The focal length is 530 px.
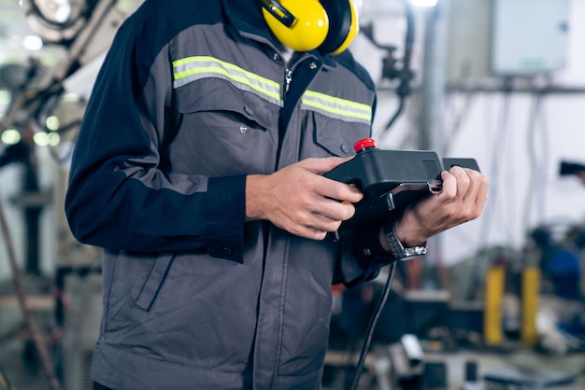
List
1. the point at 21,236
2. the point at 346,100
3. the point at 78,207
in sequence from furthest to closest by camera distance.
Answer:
the point at 21,236, the point at 346,100, the point at 78,207

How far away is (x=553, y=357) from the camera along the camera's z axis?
3477mm

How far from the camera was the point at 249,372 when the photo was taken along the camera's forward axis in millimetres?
888

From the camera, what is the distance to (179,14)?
0.87 m

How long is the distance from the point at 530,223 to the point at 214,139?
165 inches

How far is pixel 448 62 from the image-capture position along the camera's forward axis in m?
4.45

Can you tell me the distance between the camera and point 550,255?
4.09 metres

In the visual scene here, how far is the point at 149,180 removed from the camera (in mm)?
801

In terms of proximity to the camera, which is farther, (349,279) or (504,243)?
(504,243)

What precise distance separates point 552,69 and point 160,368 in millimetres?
4188

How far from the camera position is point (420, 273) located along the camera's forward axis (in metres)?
3.94

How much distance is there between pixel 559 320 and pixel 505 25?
91.4 inches

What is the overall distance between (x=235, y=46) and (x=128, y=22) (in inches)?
7.1

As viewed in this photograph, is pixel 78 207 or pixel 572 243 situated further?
pixel 572 243

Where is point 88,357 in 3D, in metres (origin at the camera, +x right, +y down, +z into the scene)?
(-0.79, 0.63, 2.02)

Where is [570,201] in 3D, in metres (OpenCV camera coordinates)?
(2.35, 0.05, 4.44)

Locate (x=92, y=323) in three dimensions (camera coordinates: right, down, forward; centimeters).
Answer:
(-77, 49, 201)

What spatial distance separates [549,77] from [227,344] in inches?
170

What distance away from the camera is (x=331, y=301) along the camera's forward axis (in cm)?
101

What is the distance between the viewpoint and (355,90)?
1.09m

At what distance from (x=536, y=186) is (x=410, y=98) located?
52.1 inches

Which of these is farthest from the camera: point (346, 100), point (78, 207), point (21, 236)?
point (21, 236)

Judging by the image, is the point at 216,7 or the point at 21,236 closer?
the point at 216,7
